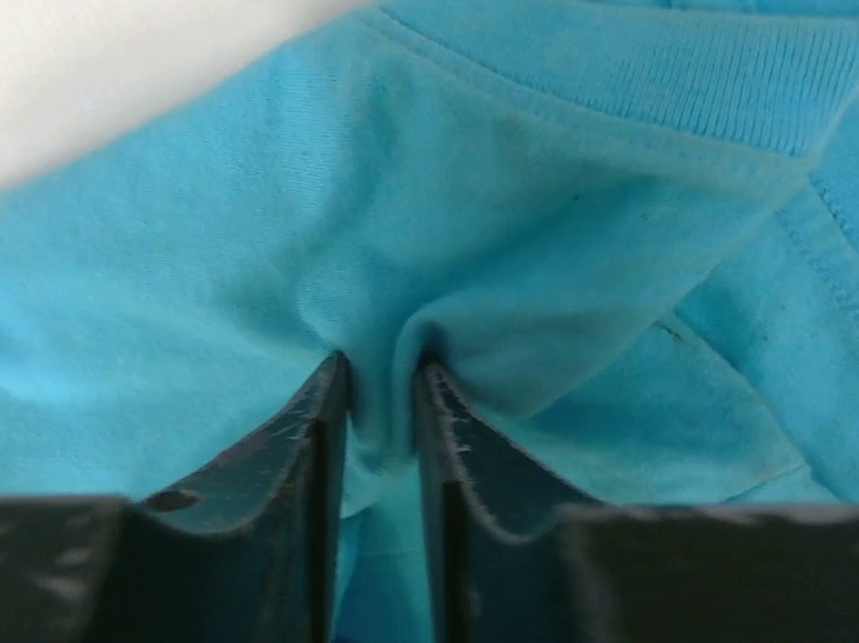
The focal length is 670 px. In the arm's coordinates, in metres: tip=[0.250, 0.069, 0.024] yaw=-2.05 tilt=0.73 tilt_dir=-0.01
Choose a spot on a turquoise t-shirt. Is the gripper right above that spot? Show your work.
Turquoise t-shirt: pixel (554, 177)
Spot straight below the gripper: (395, 357)
Offset right in the picture ≈ 0.034 m
Offset up in the picture ≈ 0.043 m
Picture right, in the arm's axes = (cos(yaw), sin(yaw)) = (cos(-2.05), sin(-2.05)) = (-0.461, -0.887)
Picture up, in the arm's axes = (-sin(yaw), cos(yaw)) = (0.887, -0.461)
Move = offset right * picture right + offset up * picture up = 0.034 * (-0.461, -0.887) + 0.043 * (0.887, -0.461) = (0.022, -0.050) m
Goal = tip + move = (0.250, 0.069) + (0.022, -0.050) = (0.272, 0.019) m
Length of the move = sqrt(0.022^2 + (-0.050)^2) = 0.055 m
Lined up (within 0.02 m)? 0.055 >= 0.02, so no
